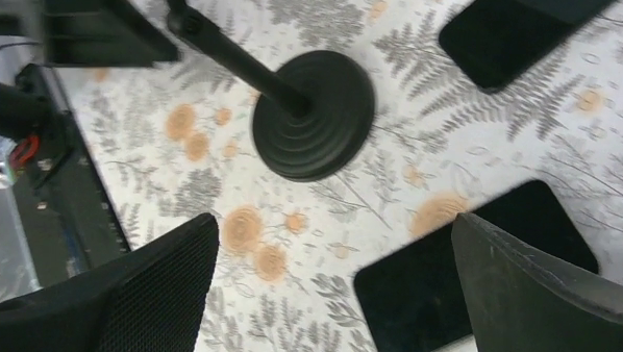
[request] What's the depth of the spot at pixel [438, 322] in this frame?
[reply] 28 centimetres
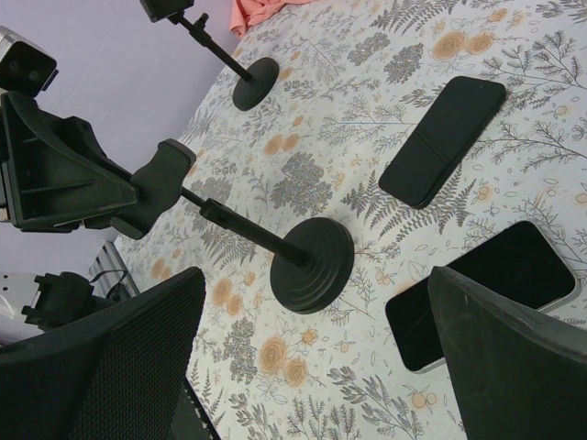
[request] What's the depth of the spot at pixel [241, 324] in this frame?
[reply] 50 centimetres
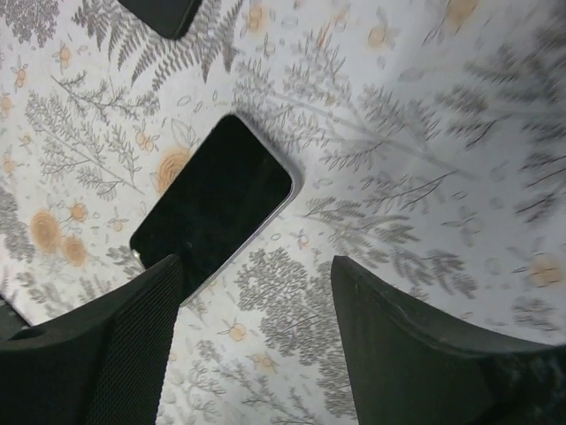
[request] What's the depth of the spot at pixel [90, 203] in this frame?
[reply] 32 centimetres
